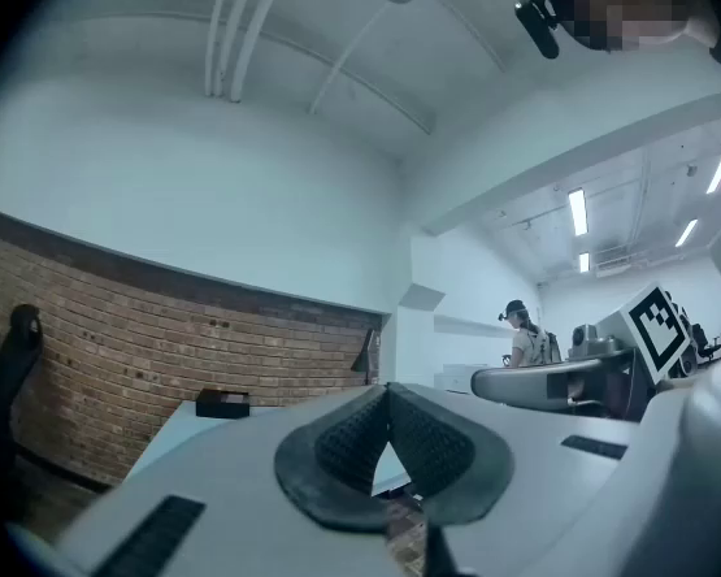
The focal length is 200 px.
Check: pixel (442, 377) nearer than 2.4m to camera? Answer: Yes
Check: pixel (500, 125) nearer than 0.6m to camera? Answer: No
Check: pixel (428, 177) nearer than 3.6m to camera? Answer: Yes
